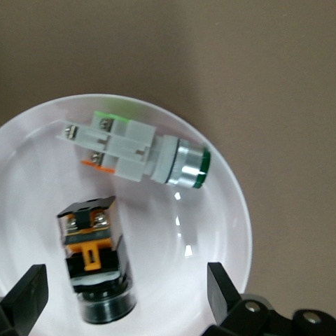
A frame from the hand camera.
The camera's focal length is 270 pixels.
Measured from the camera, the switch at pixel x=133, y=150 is 141 mm away.
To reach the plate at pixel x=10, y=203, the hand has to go left.
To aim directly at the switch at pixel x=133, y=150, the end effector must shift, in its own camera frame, up.
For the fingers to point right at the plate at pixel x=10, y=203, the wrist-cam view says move up.
